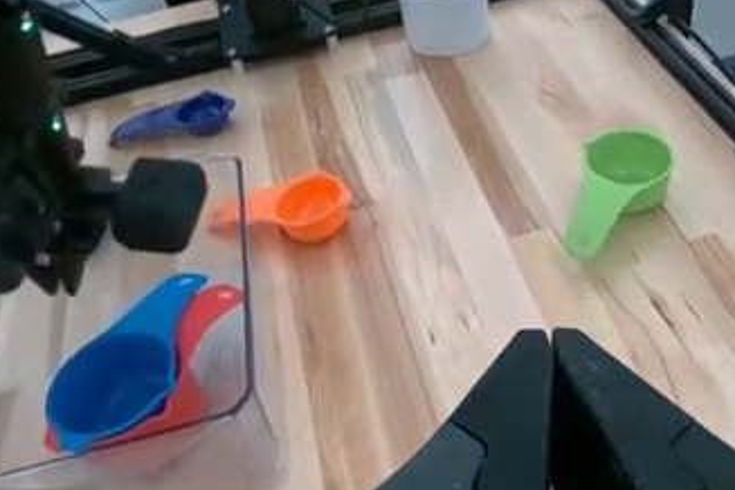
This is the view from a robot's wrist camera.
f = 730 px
Looking through the wrist camera, the vertical separation between the gripper's forward line and the navy plastic measuring cup located at (113, 383) is 188 millimetres down.
In the photo, the navy plastic measuring cup located at (113, 383) is found to the left of the gripper.
The fingertips would draw even with the navy plastic measuring cup located at (113, 383) after a forward move of 298 millimetres.
